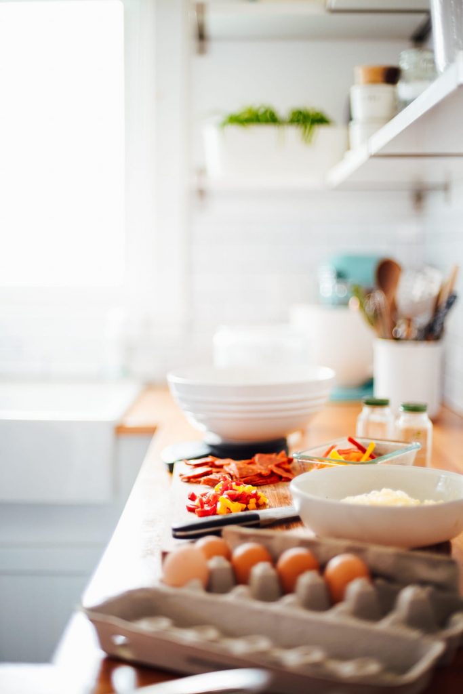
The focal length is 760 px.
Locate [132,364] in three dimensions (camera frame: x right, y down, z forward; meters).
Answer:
(-0.32, 0.06, 2.48)

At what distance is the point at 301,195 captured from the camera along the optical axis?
7.97 ft

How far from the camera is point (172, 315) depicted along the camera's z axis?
2.46 meters

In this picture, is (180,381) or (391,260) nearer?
(180,381)

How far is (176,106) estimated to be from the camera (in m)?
2.39

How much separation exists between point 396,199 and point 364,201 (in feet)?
0.33

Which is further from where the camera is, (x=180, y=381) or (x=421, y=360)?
(x=421, y=360)

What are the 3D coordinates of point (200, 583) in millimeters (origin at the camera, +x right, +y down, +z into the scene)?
(-30, 230, 736)

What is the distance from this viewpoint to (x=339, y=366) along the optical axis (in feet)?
6.90

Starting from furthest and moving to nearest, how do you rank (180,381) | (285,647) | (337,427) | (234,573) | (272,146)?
(272,146) > (337,427) > (180,381) > (234,573) > (285,647)

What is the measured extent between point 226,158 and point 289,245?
15.6 inches

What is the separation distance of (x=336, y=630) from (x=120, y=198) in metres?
2.05

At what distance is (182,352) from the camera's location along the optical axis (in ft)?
8.13

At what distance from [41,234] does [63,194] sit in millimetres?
152

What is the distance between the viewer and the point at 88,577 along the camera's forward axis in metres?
2.08

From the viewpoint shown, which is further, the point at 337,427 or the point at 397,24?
the point at 397,24

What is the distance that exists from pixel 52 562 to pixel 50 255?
3.32 feet

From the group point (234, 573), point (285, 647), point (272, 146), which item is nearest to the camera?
point (285, 647)

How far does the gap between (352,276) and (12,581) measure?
1.29 meters

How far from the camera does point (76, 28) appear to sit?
2463 mm

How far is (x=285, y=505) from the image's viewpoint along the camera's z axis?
3.76 feet

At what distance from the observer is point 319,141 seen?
2182 millimetres

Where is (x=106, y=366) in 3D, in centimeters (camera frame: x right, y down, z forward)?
(-41, 7, 247)
